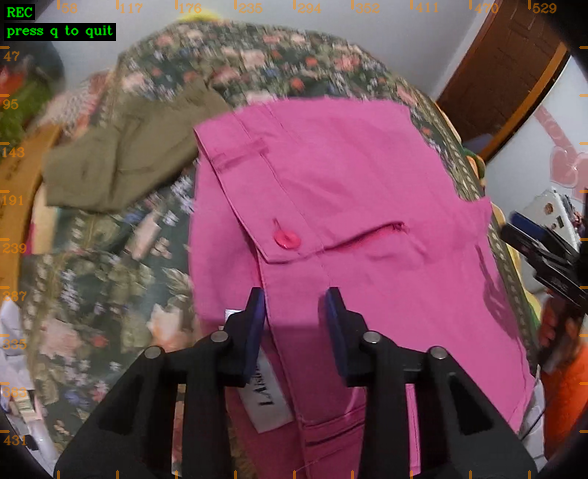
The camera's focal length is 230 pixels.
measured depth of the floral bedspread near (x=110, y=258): 18.4 cm
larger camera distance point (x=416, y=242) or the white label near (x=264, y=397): point (x=416, y=242)
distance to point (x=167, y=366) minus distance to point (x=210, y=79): -27.2 cm
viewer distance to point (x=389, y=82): 36.6 cm
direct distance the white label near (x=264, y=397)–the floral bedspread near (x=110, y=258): 21.7 cm
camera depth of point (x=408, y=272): 17.2 cm
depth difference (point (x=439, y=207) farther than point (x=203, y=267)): 8.6 cm
